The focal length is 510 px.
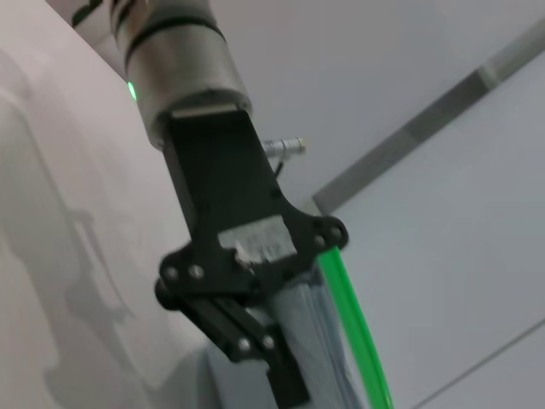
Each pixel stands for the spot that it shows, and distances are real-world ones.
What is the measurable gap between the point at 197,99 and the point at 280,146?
57 millimetres

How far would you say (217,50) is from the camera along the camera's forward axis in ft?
0.884

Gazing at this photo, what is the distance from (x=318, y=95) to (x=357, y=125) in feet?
0.317

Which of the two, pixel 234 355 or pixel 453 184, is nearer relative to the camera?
pixel 234 355

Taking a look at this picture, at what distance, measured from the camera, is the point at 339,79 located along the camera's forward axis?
2.712 feet

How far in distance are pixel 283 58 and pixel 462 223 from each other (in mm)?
367

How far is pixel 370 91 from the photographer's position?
85.2 centimetres

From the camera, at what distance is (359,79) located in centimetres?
83.5

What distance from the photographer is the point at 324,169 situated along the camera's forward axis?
0.928m

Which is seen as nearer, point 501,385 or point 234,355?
point 234,355

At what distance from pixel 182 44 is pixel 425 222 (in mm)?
628

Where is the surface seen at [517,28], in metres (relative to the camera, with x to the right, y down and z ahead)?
(0.383, -0.284, 0.835)

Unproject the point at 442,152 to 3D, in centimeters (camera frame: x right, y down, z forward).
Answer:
(27.4, -9.0, 86.5)

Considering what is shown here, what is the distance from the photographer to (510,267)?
0.703 m

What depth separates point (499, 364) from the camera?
0.651 m

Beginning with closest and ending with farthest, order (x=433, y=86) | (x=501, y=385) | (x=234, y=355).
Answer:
(x=234, y=355)
(x=501, y=385)
(x=433, y=86)

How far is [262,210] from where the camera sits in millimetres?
240

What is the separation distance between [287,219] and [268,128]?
2.065 feet

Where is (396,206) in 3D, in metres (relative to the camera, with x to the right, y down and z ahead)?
(0.197, 0.002, 0.861)

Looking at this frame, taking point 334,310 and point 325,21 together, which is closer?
point 334,310

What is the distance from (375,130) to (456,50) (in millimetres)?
177

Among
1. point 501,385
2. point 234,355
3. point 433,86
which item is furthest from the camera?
point 433,86

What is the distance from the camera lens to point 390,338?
0.744m
